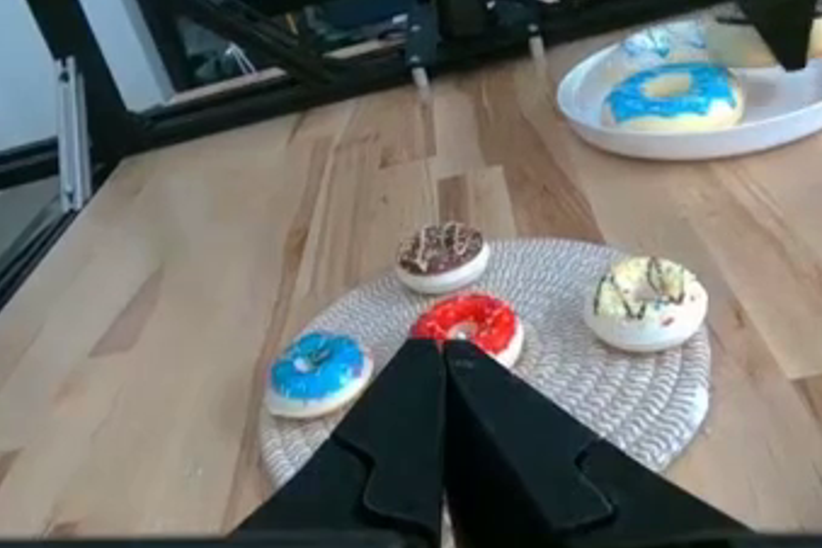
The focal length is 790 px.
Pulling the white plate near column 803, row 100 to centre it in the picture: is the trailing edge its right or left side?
right
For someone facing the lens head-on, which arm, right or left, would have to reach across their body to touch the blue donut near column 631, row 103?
right
